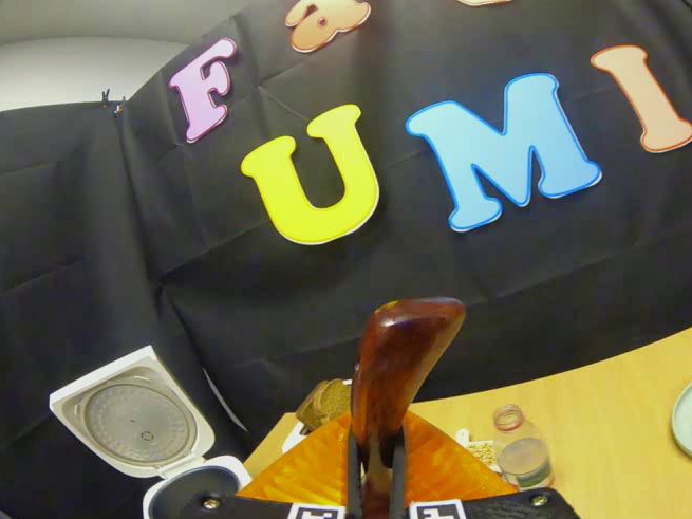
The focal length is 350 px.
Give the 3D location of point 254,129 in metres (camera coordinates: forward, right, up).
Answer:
(0.798, -0.242, 0.379)

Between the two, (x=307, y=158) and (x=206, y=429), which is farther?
(x=307, y=158)

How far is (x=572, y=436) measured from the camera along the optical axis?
0.367 metres

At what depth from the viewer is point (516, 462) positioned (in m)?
0.268

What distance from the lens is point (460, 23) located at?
56.0cm

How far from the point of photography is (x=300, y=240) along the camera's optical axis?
810 mm

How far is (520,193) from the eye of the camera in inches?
23.71

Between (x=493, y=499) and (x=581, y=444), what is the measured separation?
0.486 m

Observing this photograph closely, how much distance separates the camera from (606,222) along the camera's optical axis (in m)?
0.530

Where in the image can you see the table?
[622,431]

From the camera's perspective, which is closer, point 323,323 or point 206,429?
point 206,429

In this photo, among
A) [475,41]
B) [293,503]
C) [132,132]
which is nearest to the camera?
[293,503]

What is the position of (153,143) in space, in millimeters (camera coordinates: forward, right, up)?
(940, -649, 439)

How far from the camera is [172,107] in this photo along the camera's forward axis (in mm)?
888

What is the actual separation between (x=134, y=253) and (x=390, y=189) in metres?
0.941

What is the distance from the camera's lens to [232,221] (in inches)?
34.26

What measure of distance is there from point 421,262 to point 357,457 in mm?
649

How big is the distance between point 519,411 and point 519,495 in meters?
0.276
